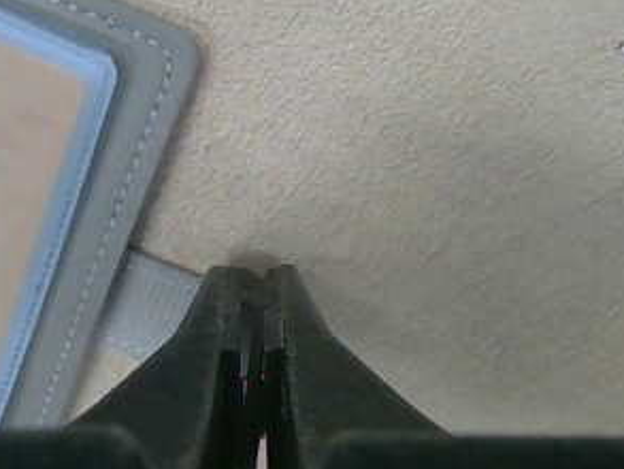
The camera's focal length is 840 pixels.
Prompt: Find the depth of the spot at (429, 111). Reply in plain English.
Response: That's 5 inches.

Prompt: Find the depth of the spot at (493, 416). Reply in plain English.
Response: That's 7 inches.

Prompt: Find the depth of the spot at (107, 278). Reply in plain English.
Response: That's 6 inches.

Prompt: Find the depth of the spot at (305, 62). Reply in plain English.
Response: That's 5 inches.

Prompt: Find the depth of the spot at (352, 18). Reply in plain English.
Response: That's 5 inches.

